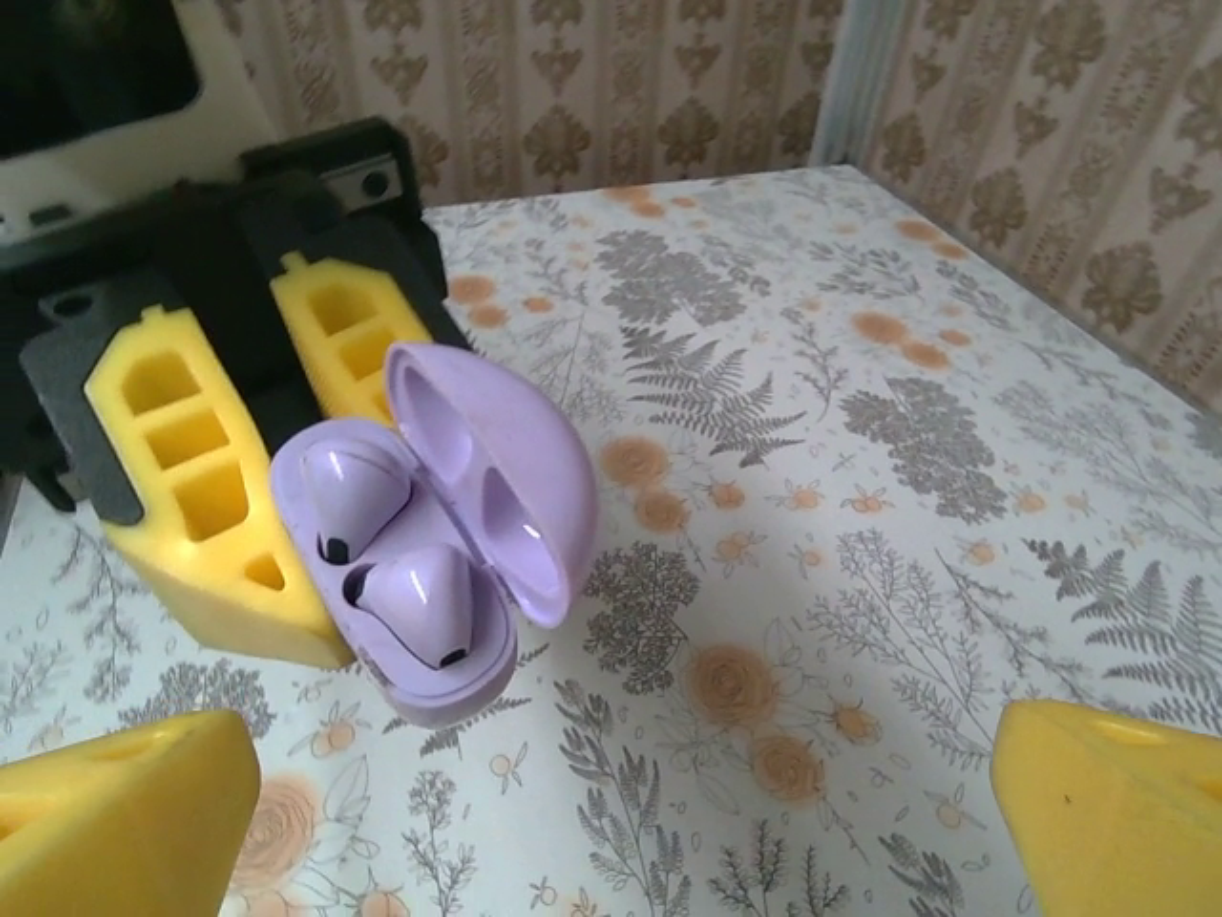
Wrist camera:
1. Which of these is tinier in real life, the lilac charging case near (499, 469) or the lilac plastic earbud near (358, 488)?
The lilac plastic earbud.
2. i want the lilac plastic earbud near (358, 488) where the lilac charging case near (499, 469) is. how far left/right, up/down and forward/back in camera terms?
Right by 2.0 cm, up by 0.3 cm, back by 0.6 cm.
